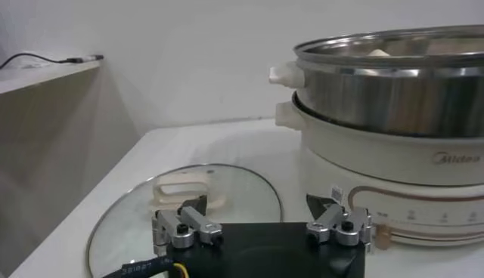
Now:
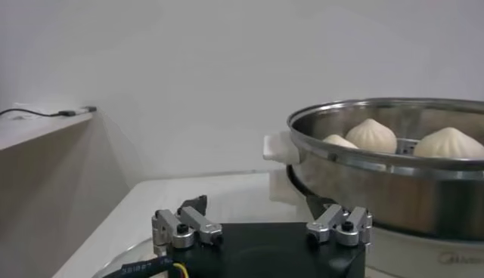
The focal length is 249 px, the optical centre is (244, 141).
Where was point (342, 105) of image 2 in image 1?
[349, 39]
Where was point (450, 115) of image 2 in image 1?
[462, 42]
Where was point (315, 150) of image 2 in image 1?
[321, 67]
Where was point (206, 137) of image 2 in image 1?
[213, 85]
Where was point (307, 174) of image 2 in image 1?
[312, 94]
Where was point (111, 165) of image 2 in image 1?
[121, 115]
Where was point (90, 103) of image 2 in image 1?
[96, 52]
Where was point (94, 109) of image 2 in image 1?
[101, 58]
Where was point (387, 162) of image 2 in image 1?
[391, 66]
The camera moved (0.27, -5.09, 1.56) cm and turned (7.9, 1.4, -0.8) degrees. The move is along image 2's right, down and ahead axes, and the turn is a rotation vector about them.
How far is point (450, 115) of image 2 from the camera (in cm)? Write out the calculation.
Match in image 1: (462, 42)
Lens distortion: small
Corrected for the turn = (462, 42) rotated by (-7.9, -1.4, 0.8) degrees = (444, 84)
Parallax in y = 84 - 115 = -31 px
Pixels from centre = 84 - 141 = -57 px
Depth = (focal length × move down - pixels from centre × move ahead) / parallax = (249 × (-5.09) - (-57) × 1.56) / (-31) = (-1267.41 - (-88.92)) / (-31) = -1178.49 / (-31) = 38.0 cm
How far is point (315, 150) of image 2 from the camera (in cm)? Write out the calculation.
Match in image 1: (321, 67)
Lens distortion: small
Corrected for the turn = (321, 67) rotated by (-7.9, -1.4, 0.8) degrees = (313, 104)
Parallax in y = 104 - 150 = -46 px
Pixels from centre = 104 - 141 = -37 px
Depth = (focal length × move down - pixels from centre × move ahead) / parallax = (249 × (-5.09) - (-37) × 1.56) / (-46) = (-1267.41 - (-57.72)) / (-46) = -1209.69 / (-46) = 26.3 cm
